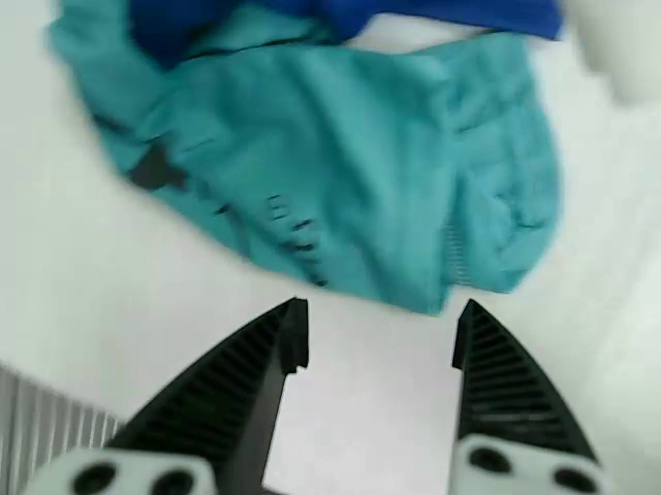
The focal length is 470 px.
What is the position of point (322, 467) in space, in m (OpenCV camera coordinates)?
(-0.004, 0.119, 0.251)

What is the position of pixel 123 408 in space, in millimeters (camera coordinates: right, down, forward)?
(-125, 98, 282)

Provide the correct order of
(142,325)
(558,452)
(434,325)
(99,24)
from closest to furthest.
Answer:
(558,452) → (99,24) → (434,325) → (142,325)

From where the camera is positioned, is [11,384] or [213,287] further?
[11,384]

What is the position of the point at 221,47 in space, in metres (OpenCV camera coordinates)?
(-0.046, -0.085, 0.200)

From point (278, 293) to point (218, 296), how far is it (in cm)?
3.5

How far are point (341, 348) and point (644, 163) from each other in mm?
156

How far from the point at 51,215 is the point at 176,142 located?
113 millimetres

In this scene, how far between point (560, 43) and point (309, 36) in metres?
0.10

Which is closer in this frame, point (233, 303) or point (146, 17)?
point (146, 17)

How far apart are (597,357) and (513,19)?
0.483 ft

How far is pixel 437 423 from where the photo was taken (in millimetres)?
229

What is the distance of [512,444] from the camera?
78 mm

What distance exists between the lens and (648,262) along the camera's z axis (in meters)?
0.19

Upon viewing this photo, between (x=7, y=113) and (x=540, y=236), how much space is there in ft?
0.96

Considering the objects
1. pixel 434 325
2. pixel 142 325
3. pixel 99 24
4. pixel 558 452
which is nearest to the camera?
pixel 558 452

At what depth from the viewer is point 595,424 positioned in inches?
8.25

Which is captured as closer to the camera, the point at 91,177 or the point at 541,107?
the point at 541,107

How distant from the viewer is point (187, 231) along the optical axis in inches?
9.86

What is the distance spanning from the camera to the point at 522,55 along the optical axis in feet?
0.63

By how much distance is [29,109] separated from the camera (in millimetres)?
265

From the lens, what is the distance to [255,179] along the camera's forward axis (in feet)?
0.69

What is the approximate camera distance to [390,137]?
0.626ft
